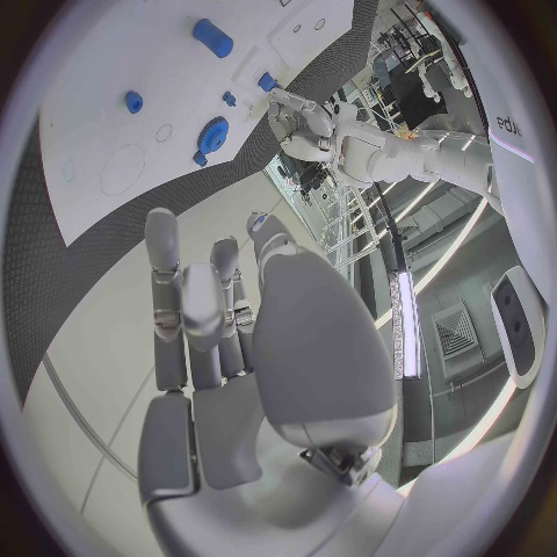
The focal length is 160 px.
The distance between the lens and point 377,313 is 232 centimeters.
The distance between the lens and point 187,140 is 18 centimeters.
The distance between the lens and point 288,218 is 126 centimeters.
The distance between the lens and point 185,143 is 18 centimeters.
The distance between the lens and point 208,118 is 18 centimeters.
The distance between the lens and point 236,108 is 20 centimeters.
